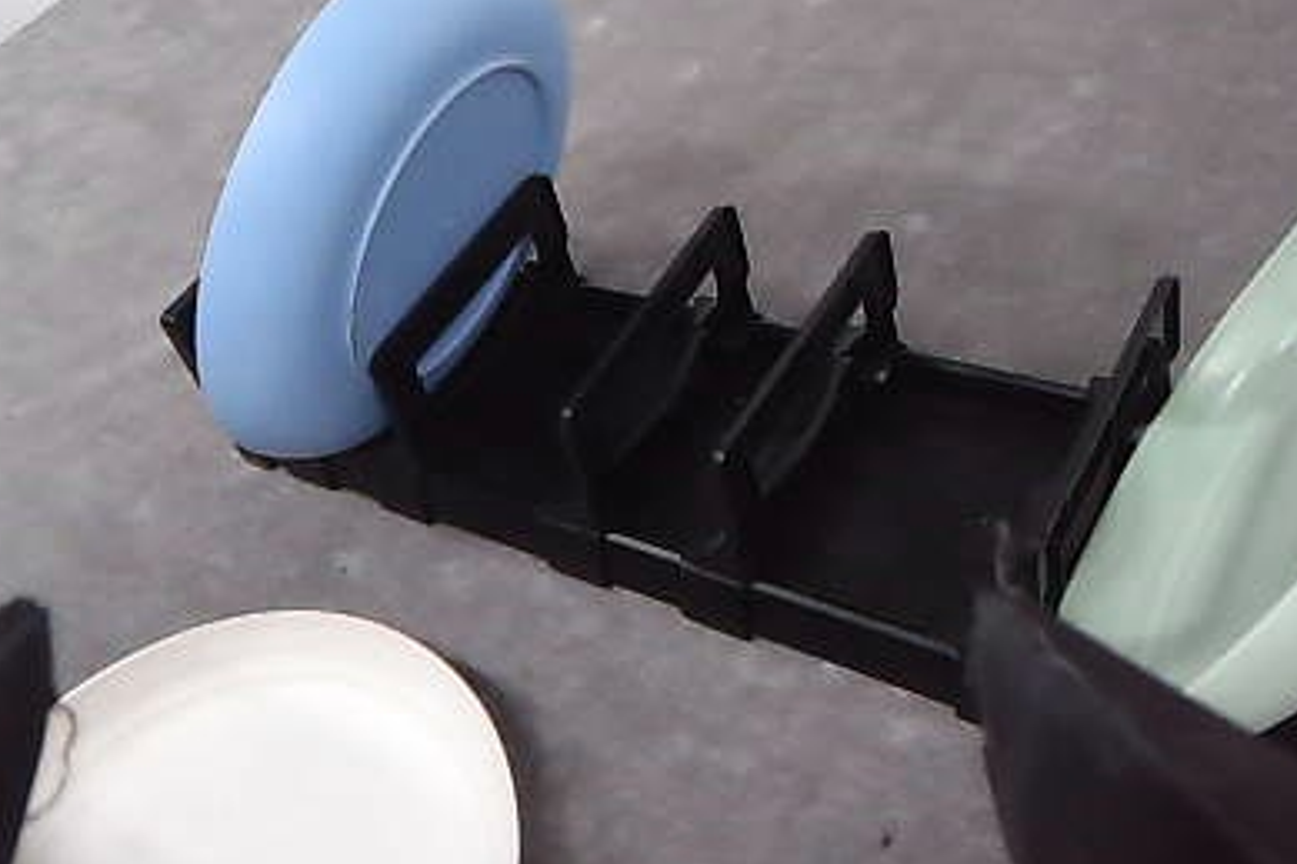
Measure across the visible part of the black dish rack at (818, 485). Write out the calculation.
Real span ≈ 22.5 cm
Edge pixels: (438, 280), (1098, 506)
Apparent span = √((1098 − 438)² + (506 − 280)²) = 698 px
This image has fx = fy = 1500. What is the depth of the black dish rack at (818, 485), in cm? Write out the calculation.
Distance from the camera = focal length × real span / apparent span = 1500 × 22.5 / 698 = 48.4 cm
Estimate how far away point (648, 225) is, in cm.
63.2
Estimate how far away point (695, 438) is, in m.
0.519
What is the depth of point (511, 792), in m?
0.422
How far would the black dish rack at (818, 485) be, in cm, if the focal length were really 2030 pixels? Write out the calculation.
Distance from the camera = focal length × real span / apparent span = 2030 × 22.5 / 698 = 65.4 cm
